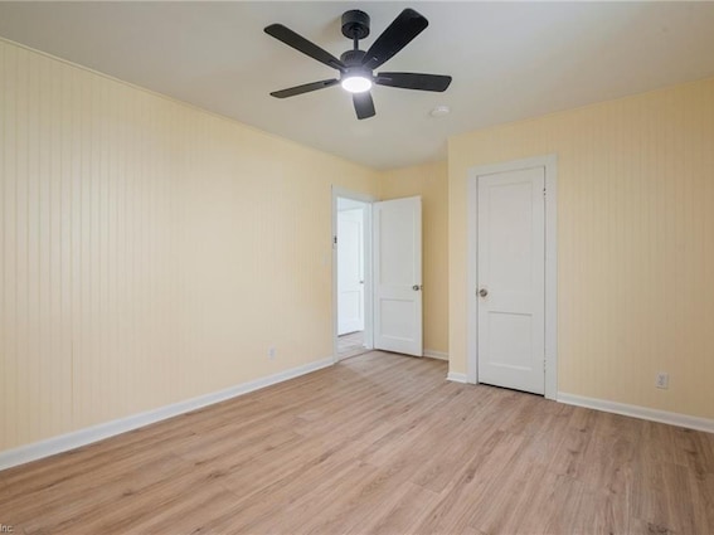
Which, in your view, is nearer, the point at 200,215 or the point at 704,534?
the point at 704,534

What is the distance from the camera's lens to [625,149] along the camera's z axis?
2849 mm

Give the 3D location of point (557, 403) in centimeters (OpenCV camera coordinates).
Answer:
(180, 122, 313)

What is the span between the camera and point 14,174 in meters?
2.33

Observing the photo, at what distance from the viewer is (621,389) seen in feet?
9.41

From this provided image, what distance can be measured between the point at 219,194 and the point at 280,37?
189 centimetres

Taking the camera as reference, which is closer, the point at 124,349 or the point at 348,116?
the point at 124,349

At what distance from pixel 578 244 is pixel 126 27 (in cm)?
363

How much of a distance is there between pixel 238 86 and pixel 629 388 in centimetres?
395

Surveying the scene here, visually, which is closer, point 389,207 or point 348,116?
point 348,116

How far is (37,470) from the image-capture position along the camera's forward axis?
2.28m

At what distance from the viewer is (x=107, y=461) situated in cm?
237

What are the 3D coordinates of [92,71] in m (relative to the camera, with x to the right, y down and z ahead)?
(-1.87, -1.39, 2.62)

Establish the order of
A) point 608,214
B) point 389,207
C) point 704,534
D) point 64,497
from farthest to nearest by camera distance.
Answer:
point 389,207 > point 608,214 > point 64,497 > point 704,534

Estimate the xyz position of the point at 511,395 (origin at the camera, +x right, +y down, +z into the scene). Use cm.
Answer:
(148, 122, 333)

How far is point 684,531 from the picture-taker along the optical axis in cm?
161

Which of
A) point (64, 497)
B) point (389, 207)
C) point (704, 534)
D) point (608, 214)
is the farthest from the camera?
point (389, 207)

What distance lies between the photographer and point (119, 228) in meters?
2.78

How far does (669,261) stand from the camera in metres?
2.67

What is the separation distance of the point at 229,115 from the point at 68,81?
115cm

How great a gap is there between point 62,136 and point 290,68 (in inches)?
63.5

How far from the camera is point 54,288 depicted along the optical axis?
2478 millimetres

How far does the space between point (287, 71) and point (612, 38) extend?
6.83ft
